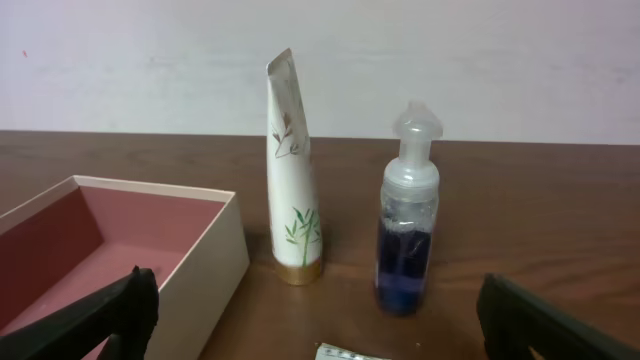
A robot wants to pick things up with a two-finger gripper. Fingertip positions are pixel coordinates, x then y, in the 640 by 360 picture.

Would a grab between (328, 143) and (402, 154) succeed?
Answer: No

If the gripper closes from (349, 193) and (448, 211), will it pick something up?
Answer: No

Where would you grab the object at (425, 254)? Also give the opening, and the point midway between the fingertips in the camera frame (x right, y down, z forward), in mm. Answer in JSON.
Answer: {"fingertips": [[362, 158], [459, 179]], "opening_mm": 70, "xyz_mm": [66, -7, 235]}

